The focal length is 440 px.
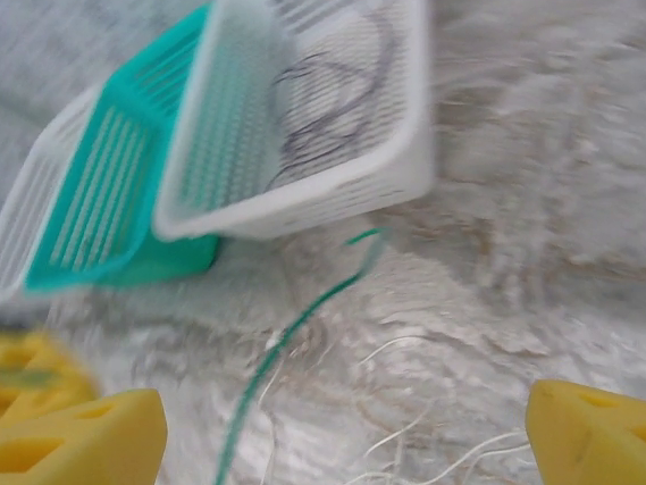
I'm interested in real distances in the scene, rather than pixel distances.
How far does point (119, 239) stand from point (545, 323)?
558 mm

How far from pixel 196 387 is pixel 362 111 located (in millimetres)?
315

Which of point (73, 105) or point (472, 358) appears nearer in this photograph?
point (472, 358)

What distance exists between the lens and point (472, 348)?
0.285 meters

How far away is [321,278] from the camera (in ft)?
1.282

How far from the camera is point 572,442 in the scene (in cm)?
7.6

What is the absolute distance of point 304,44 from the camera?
54.7cm

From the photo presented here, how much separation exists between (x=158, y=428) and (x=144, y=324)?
48.6 cm

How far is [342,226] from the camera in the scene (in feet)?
1.314

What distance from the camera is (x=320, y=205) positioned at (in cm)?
34.3

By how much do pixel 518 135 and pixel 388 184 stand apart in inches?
4.22

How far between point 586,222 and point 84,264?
575 millimetres

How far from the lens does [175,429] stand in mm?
433

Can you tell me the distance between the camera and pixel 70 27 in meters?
0.646

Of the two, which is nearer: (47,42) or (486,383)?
(486,383)

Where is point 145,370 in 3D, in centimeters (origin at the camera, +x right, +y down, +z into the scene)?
(-19.7, 14.3, 50.2)

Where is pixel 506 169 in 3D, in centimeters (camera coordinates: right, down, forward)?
(13.5, -5.3, 31.9)

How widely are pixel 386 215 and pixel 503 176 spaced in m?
0.099

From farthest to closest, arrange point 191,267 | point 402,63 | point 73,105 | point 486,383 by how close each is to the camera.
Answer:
point 73,105 → point 191,267 → point 402,63 → point 486,383

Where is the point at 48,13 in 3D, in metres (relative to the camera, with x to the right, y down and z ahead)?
(-0.385, -0.322, 0.627)

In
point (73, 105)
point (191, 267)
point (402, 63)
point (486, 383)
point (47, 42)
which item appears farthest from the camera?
point (73, 105)

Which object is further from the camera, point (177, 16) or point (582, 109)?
point (177, 16)

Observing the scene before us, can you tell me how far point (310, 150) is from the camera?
46.1 cm
